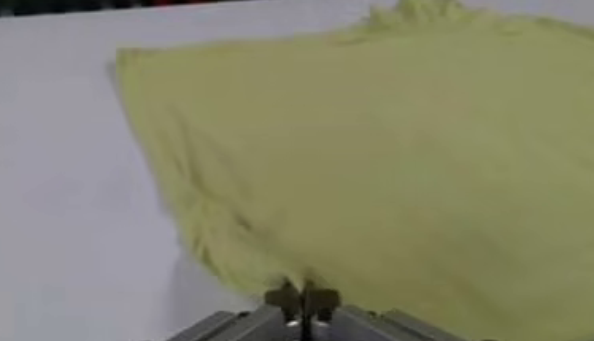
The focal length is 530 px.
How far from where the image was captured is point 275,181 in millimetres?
362

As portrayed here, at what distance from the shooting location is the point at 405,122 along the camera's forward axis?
429 millimetres

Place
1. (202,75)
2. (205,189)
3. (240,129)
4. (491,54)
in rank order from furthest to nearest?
(491,54) > (202,75) > (240,129) > (205,189)

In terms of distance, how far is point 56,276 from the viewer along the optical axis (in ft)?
0.944

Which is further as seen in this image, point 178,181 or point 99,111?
point 99,111

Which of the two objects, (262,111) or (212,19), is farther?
(212,19)

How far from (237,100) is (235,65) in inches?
2.58

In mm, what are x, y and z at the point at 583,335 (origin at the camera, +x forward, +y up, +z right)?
(272, -84, 145)

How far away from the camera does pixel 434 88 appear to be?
48.1 centimetres

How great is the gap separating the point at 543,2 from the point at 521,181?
1.445 ft

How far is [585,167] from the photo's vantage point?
0.392 metres

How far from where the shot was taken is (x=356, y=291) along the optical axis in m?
0.288

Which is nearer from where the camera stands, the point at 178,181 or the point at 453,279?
the point at 453,279

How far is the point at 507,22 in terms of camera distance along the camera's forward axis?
2.023ft

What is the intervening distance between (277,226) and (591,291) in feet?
0.593

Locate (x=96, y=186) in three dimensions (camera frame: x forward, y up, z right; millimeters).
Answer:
(354, -11, -139)

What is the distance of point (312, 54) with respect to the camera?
528mm

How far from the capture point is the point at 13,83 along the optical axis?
0.469 m

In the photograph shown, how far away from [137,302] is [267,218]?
0.311 ft

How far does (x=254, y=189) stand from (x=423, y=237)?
0.371 feet

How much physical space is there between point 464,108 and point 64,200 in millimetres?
326

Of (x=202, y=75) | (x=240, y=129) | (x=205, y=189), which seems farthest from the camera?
(x=202, y=75)

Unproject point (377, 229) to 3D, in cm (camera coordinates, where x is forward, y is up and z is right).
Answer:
(32.7, -3.6, 4.9)
